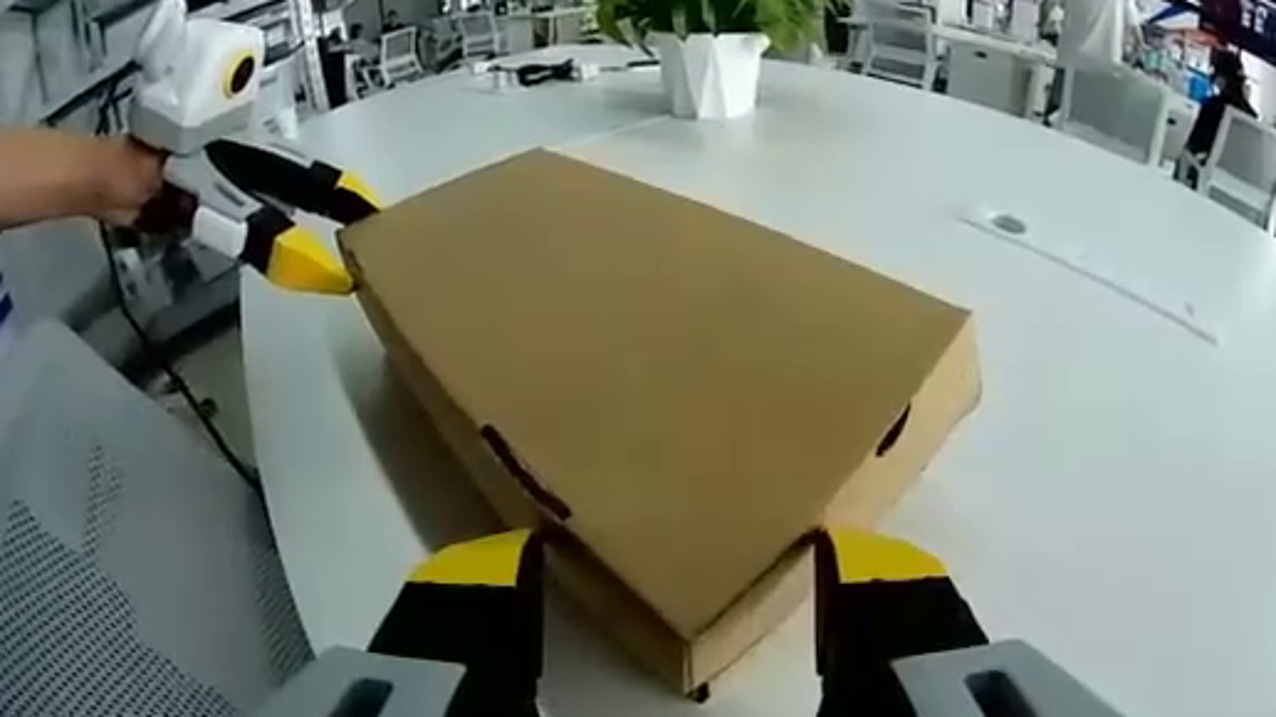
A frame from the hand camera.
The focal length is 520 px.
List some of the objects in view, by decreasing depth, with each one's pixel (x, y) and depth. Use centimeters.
- gray mesh chair: [480, 35], 483.9 cm
- gray mesh chair: [399, 58], 432.2 cm
- gray mesh chair: [901, 43], 273.7 cm
- black cable: [530, 75], 103.3 cm
- white plant pot: [703, 75], 66.9 cm

